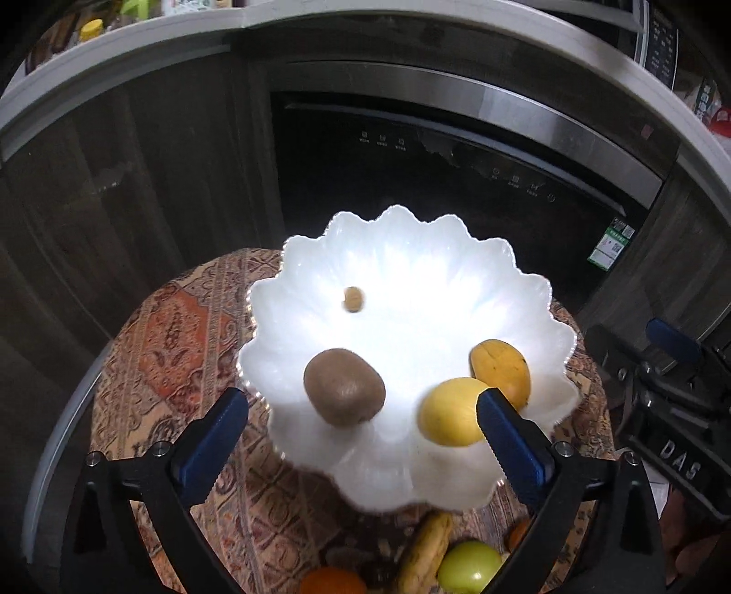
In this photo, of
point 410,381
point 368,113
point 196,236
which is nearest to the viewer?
point 410,381

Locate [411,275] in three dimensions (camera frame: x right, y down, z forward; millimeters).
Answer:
(53, -38, 299)

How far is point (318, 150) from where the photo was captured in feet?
1.296

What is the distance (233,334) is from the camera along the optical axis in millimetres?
269

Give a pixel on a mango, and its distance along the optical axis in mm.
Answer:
[500,365], 216 mm

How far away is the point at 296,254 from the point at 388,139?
22.9 centimetres

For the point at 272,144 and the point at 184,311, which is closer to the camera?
the point at 184,311

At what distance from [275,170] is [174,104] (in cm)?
24.1

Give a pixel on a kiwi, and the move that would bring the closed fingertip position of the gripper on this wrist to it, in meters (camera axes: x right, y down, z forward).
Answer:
[343, 386], offset (-0.013, 0.017, 0.058)

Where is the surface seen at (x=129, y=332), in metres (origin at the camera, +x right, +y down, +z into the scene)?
(-0.284, 0.027, 0.255)

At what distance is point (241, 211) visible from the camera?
483 millimetres

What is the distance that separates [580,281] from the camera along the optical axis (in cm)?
34.8

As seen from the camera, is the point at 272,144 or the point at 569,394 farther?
the point at 272,144

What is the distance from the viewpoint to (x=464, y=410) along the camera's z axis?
18.4 centimetres

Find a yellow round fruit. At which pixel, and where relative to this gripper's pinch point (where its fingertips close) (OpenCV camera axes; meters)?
[452,411], offset (0.066, 0.038, 0.057)

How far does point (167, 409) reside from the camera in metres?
0.211

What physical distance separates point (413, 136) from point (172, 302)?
0.376 meters

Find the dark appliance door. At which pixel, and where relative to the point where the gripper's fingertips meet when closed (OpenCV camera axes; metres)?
(411, 182), offset (0.073, -0.223, 0.248)

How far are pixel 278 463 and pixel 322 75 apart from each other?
0.466 meters

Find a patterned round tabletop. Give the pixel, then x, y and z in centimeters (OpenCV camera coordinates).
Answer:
[182,329], at (-19.9, 2.1, 26.6)

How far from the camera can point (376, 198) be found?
16.82 inches

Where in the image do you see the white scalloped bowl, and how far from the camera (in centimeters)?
[525, 292], 25.5 centimeters

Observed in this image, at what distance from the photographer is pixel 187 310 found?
0.282 meters
